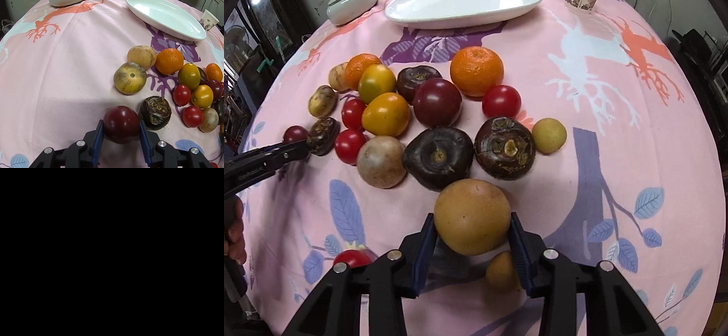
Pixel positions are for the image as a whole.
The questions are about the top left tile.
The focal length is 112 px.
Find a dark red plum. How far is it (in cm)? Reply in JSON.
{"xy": [121, 123], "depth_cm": 9.5}
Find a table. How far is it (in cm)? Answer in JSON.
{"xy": [49, 88], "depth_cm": 12.9}
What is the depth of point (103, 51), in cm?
16.6
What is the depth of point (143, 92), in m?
0.15
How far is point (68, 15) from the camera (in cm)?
19.8
